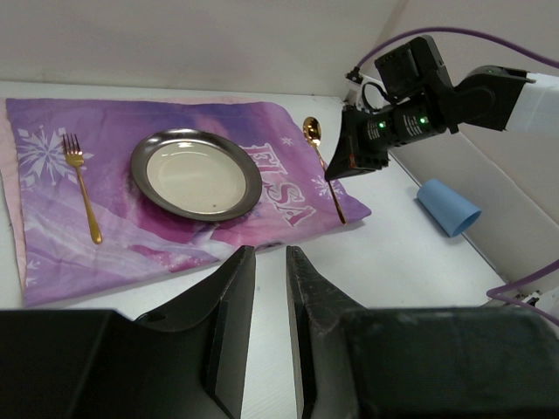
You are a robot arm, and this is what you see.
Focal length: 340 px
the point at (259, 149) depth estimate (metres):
0.724
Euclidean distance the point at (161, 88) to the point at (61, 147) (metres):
0.287
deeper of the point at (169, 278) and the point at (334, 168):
point at (334, 168)
